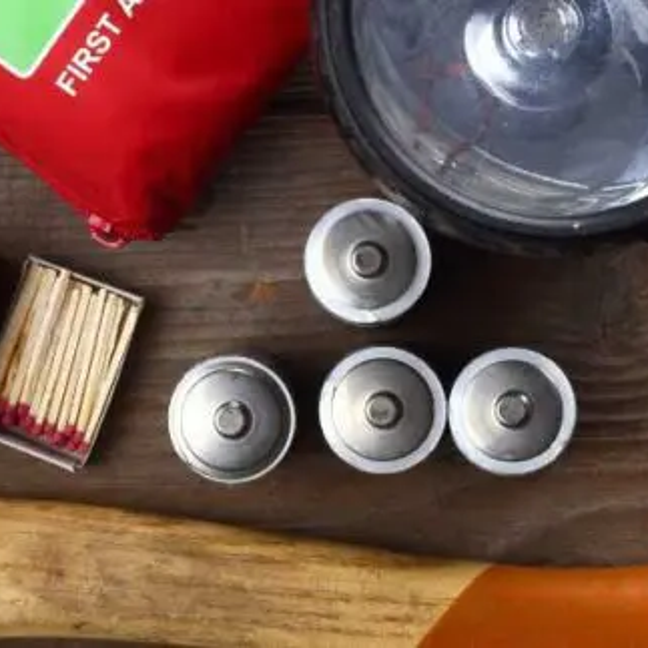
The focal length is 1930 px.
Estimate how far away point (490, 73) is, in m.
0.46
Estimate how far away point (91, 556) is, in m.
0.50
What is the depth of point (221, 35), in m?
0.47
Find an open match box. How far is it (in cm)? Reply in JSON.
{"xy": [57, 366], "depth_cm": 51.6}
